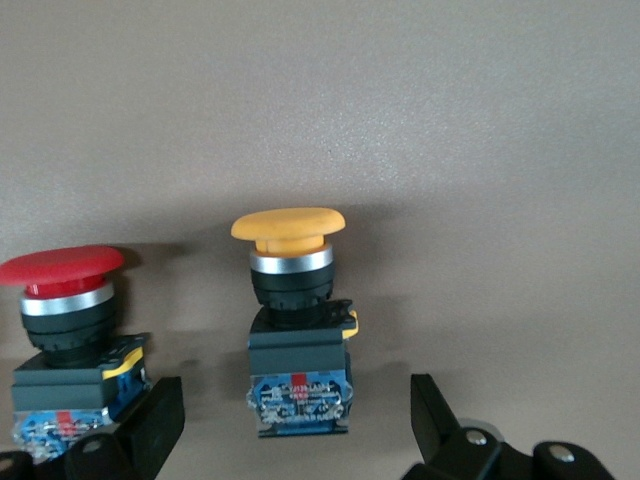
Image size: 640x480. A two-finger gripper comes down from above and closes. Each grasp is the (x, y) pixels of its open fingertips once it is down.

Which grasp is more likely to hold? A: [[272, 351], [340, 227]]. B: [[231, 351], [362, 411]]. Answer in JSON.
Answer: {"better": "B", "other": "too_narrow"}

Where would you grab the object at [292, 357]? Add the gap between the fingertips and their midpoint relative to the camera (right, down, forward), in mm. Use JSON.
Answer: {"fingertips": [[227, 317], [381, 307]], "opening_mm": 61, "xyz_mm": [-7, 28, 154]}

